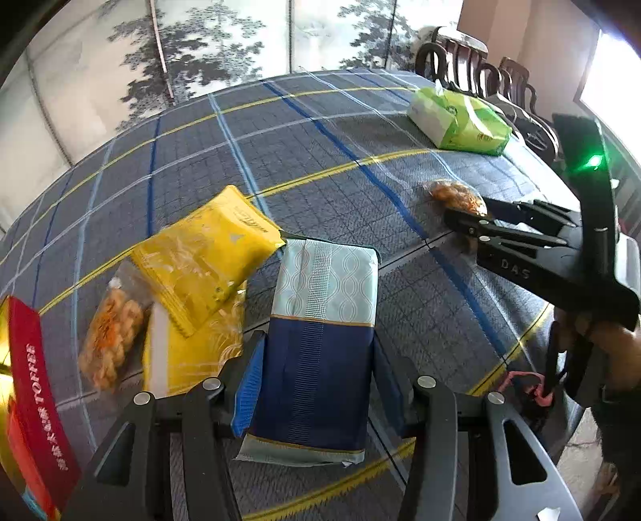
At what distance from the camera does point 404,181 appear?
approximately 21.6 centimetres

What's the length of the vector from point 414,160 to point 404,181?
approximately 4.7 centimetres

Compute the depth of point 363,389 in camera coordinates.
approximately 9.6 centimetres

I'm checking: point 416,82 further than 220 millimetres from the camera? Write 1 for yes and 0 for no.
1

